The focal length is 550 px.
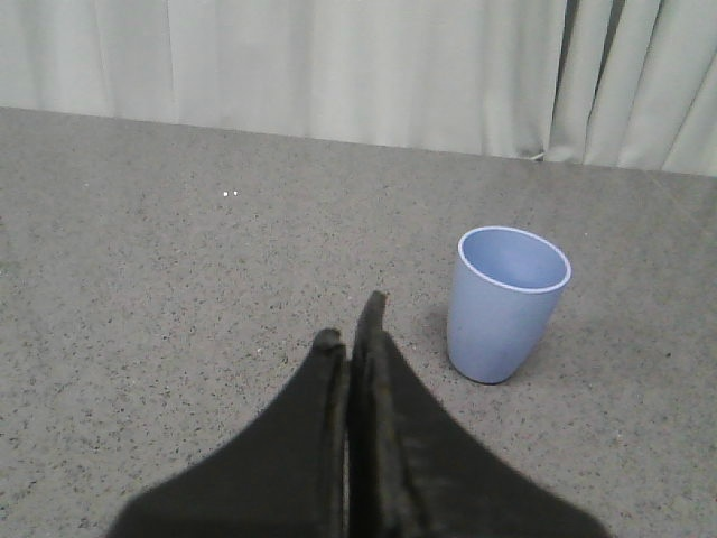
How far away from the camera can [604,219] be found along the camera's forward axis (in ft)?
2.201

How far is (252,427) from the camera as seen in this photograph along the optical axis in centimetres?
8.0

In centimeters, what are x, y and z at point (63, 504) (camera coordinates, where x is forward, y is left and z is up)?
(31.9, 17.1, -15.0)

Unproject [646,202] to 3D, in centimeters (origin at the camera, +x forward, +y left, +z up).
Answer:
(72.1, -37.4, 5.4)

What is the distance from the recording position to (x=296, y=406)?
0.283 feet

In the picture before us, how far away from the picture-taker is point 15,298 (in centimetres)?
45.3

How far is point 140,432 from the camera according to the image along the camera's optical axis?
0.363 m

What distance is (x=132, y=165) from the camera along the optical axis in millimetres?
659

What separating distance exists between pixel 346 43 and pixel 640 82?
39.9cm

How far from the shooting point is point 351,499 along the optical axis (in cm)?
9.6

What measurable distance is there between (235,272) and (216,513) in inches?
18.32

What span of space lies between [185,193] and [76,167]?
0.137 metres

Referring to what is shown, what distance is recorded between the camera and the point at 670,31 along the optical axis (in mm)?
704

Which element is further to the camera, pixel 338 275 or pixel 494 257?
pixel 338 275

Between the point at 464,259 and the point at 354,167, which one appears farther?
the point at 354,167

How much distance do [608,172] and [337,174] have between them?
1.297 feet

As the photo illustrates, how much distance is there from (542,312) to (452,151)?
45.7 centimetres

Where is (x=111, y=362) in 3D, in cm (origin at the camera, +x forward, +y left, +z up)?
(40.8, 18.3, -8.7)

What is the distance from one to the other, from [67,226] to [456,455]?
55.9cm

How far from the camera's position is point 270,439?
75mm

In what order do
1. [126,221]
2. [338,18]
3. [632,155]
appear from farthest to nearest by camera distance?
[632,155], [338,18], [126,221]

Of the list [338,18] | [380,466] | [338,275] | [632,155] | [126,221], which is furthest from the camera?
[632,155]
